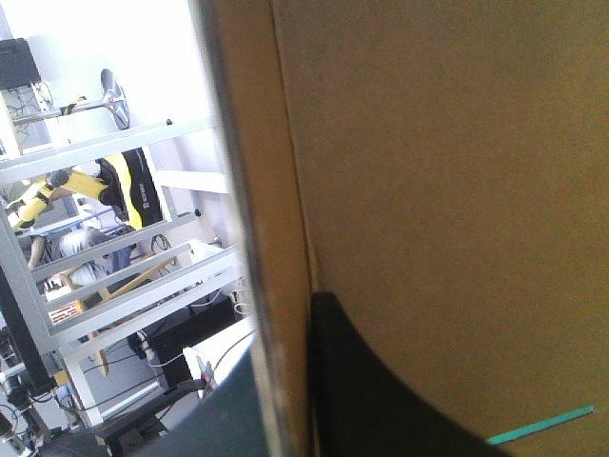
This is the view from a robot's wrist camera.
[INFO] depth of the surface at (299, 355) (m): 0.1
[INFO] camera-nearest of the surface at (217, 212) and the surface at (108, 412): surface at (108, 412)
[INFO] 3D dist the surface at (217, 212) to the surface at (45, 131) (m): 2.6
